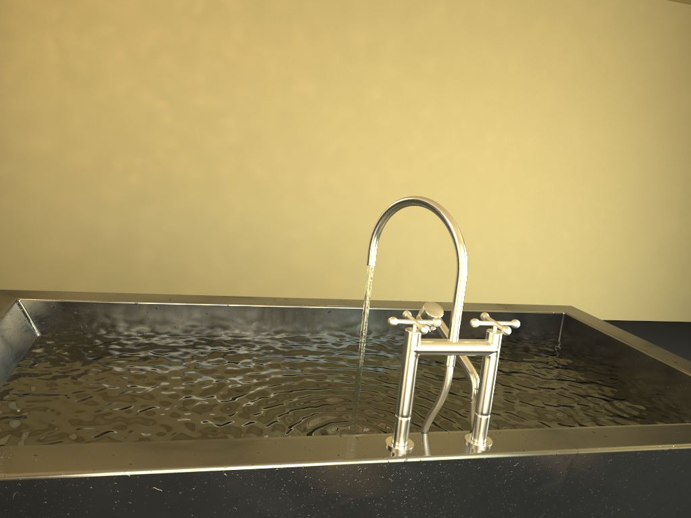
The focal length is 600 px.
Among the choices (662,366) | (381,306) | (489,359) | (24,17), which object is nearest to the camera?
(489,359)

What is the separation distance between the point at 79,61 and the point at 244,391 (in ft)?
10.2

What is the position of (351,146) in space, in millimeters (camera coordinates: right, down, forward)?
(47, -820, 4368)

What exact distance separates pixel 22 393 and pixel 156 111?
2.91 meters

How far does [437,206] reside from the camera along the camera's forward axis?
1121mm

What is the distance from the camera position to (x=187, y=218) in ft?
13.7

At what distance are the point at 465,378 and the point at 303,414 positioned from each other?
0.58 meters

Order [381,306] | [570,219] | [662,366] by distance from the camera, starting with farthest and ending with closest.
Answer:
[570,219] → [381,306] → [662,366]

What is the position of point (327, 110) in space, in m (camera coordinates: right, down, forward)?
(-0.13, -1.06, 4.27)

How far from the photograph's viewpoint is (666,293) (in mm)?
5356

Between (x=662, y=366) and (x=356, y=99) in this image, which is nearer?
(x=662, y=366)

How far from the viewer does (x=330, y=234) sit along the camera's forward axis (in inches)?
176

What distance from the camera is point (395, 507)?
1104 mm

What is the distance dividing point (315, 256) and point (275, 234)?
0.34 meters

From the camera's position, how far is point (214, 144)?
4.13 m

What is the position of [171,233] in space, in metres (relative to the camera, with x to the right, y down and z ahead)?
(-1.21, -0.17, 4.18)

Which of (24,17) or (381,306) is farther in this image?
(24,17)

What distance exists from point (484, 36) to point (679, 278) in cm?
282

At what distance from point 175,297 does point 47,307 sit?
1.23ft

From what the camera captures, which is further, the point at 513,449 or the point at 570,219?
the point at 570,219

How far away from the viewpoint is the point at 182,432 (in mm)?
1322

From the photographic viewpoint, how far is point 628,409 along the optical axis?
5.59 ft

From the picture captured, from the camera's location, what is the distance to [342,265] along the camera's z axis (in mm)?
4543
